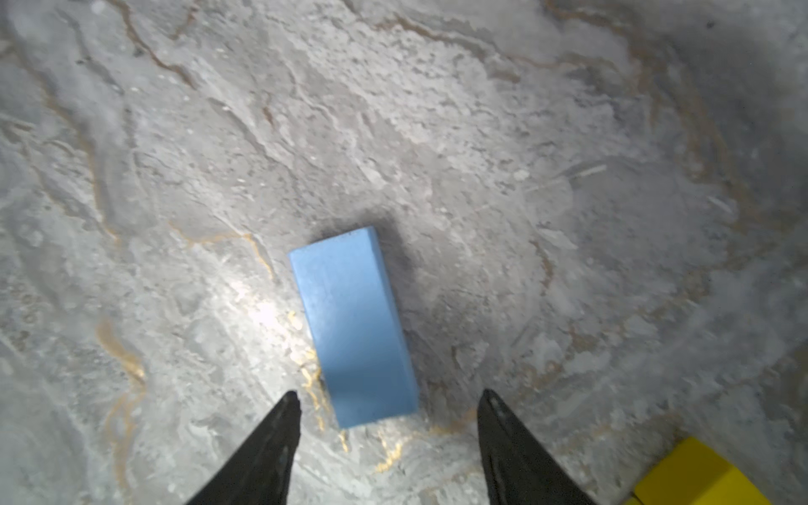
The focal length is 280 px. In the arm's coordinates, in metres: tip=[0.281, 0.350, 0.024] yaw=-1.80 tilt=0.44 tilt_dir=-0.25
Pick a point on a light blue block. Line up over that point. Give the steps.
Light blue block: pixel (354, 323)
Where the gripper would land: (393, 408)
Gap right in the image ≈ -0.013 m
Gap up in the image ≈ 0.027 m
Image right, in the arm's axes = (cos(yaw), sin(yaw)) = (cos(-1.80), sin(-1.80)) = (-0.227, -0.974)
Image up, in the arm's axes = (-sin(yaw), cos(yaw)) = (0.974, -0.227)
Move = gap right * image right + gap up * image up = -0.013 * (-0.227, -0.974) + 0.027 * (0.974, -0.227) = (0.029, 0.007) m
Target = tip + move = (0.281, 0.350) + (0.029, 0.007) = (0.310, 0.357) m
Distance to move = sqrt(0.029^2 + 0.007^2) = 0.030 m
Lined up to begin with (within 0.02 m)? 0.030 >= 0.02, so no
